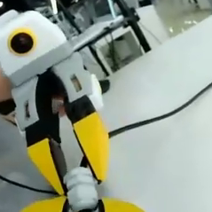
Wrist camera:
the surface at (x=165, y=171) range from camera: 22.9 cm.
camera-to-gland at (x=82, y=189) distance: 10.8 cm.
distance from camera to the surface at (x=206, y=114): 27.1 cm.
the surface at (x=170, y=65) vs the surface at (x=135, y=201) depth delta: 25.4 cm.
